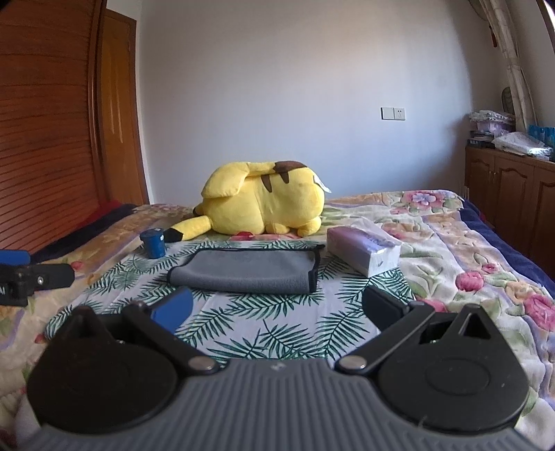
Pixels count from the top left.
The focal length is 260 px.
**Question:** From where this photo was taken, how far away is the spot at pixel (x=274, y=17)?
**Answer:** It's about 134.9 centimetres away.

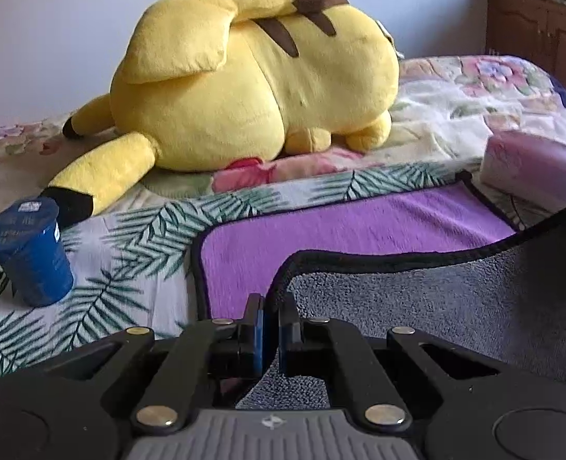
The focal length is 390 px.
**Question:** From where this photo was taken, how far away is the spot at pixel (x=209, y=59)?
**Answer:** It's about 37.3 centimetres away.

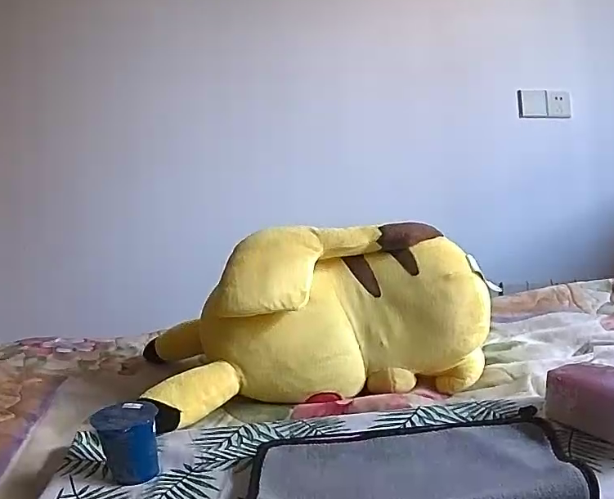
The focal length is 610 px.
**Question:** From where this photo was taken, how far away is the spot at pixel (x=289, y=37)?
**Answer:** It's about 169.0 centimetres away.

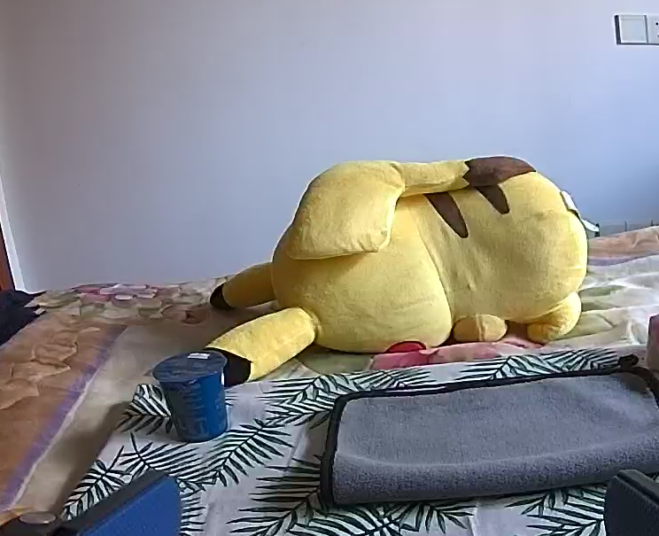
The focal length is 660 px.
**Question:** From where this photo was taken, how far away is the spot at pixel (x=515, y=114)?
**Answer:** It's about 167.3 centimetres away.

